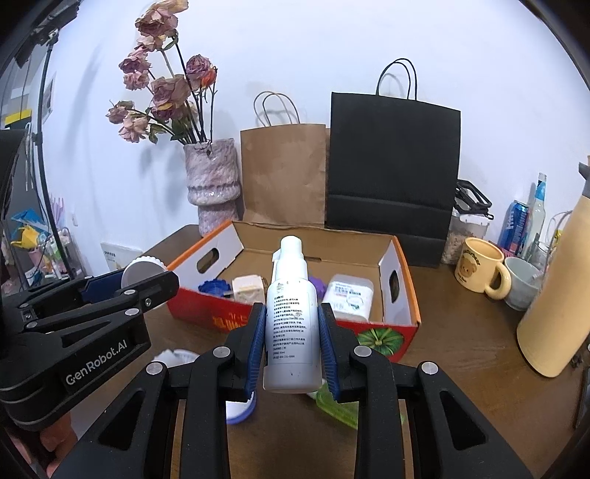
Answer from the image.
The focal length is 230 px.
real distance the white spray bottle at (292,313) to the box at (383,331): 0.14 metres.
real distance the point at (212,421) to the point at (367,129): 0.43 metres.
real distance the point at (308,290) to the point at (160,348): 0.25 metres.
